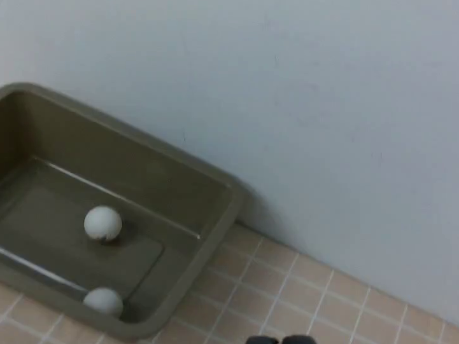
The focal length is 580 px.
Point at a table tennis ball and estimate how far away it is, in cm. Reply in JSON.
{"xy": [102, 219], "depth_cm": 62.8}
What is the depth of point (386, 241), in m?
0.637
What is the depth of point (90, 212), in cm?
63.8
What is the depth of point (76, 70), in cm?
63.8
